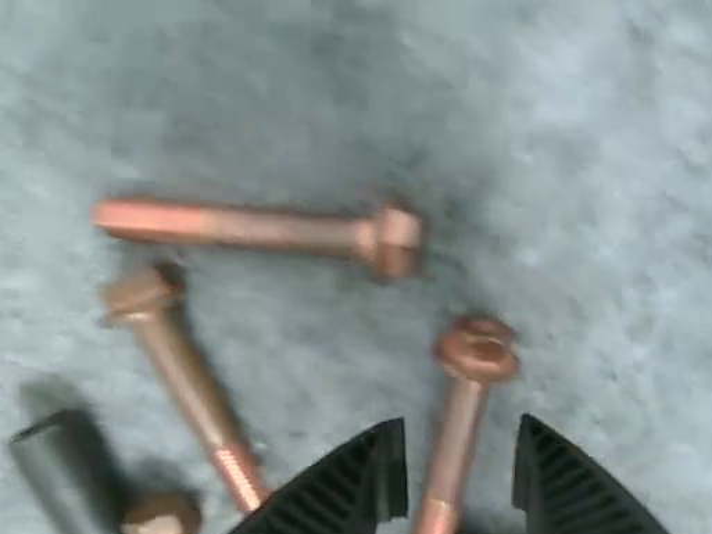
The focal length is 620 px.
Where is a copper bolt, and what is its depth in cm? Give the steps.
Position in the image: (143, 297)
Edge pixels: (126, 276), (250, 453)
Apparent size = sqrt((250 - 126)^2 + (453 - 276)^2) = 216 px
Real size: about 5.1 cm
Distance from the camera = focal length * real size / apparent size = 620 * 5.1 / 216 = 14.6 cm
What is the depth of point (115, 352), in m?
0.158
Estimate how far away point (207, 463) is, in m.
0.166
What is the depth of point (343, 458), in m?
0.116
